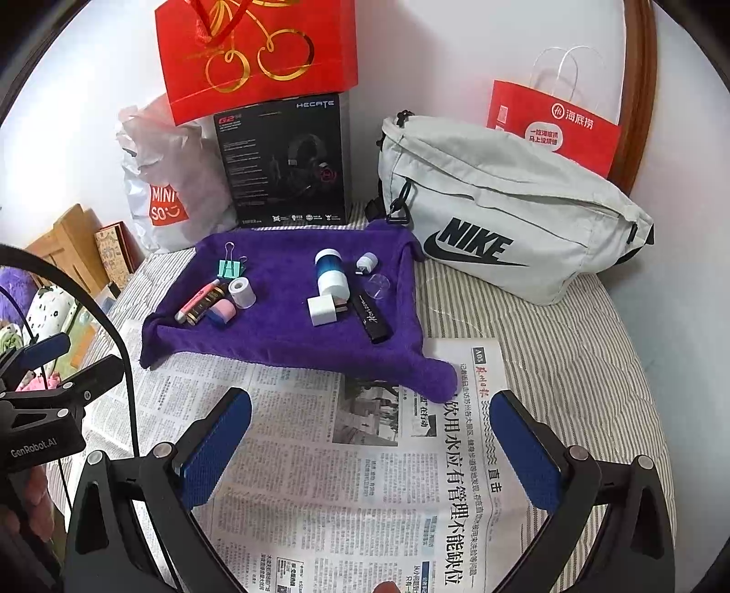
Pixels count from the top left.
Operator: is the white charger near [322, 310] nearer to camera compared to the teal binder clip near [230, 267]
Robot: Yep.
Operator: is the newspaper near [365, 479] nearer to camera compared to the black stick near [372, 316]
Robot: Yep.
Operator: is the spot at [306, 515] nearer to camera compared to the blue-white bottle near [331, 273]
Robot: Yep.
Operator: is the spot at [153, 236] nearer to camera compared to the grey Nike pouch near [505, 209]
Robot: Nope.
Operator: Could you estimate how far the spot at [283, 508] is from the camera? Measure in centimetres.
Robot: Around 18.7cm.
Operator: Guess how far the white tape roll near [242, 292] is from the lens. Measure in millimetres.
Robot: Around 325mm.
